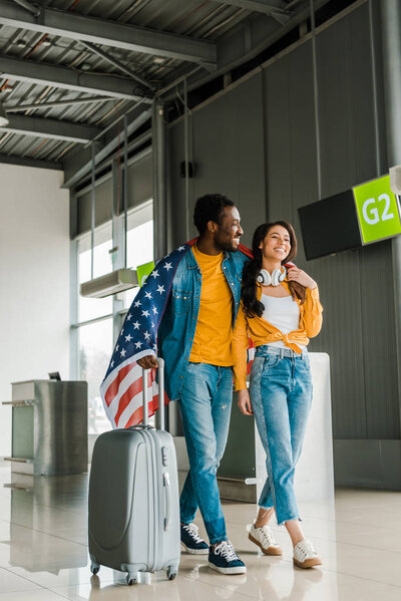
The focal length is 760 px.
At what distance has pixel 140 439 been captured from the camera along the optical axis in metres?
2.79

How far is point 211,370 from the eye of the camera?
10.4 feet

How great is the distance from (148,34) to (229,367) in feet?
22.2

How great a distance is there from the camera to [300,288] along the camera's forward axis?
322 centimetres

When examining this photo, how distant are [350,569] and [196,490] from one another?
2.17ft

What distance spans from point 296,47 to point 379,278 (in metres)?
2.90

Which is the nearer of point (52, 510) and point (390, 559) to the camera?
point (390, 559)

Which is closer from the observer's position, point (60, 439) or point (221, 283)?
point (221, 283)

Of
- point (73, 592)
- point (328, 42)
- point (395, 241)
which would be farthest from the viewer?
point (328, 42)

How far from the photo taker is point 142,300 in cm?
320

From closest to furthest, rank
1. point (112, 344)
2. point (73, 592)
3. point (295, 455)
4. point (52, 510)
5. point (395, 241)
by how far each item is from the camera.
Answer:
point (73, 592) → point (295, 455) → point (52, 510) → point (395, 241) → point (112, 344)

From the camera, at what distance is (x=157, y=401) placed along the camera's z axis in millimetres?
3186

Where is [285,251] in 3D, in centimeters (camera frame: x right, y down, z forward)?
(37, -21, 329)

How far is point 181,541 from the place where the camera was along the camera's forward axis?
136 inches

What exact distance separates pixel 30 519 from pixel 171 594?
2520mm

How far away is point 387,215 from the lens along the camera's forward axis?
6355 millimetres

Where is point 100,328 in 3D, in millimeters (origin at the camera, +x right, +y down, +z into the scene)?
(-1773, 499, 13493)

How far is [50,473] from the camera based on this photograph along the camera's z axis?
8931 millimetres

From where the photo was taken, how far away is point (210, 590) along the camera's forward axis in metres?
2.63

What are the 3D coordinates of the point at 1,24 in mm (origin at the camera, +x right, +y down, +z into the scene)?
(-2368, -3280, 9029)

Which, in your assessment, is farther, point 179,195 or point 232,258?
point 179,195

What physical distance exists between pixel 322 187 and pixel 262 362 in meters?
4.86

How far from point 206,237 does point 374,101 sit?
4.26m
